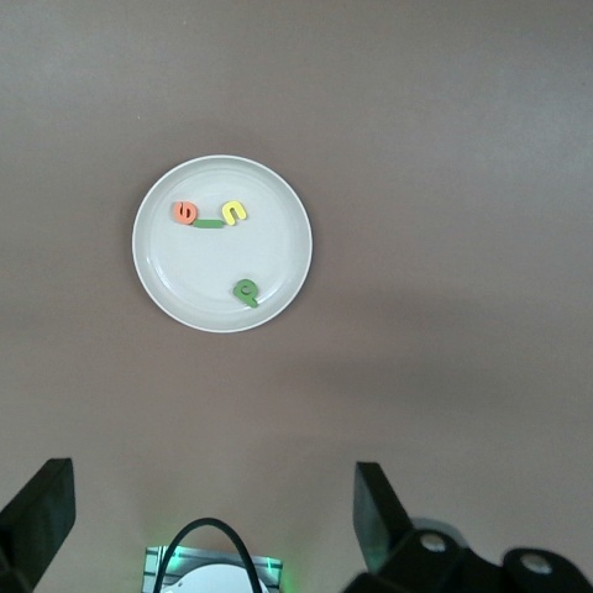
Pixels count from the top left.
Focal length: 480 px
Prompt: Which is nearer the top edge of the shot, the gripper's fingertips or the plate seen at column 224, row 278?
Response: The plate seen at column 224, row 278

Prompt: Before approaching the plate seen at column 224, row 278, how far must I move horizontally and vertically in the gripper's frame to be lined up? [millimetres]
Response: Left by 16 mm, up by 36 mm

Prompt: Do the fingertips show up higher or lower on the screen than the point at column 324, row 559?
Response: Higher

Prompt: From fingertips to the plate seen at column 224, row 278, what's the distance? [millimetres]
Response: About 408 mm

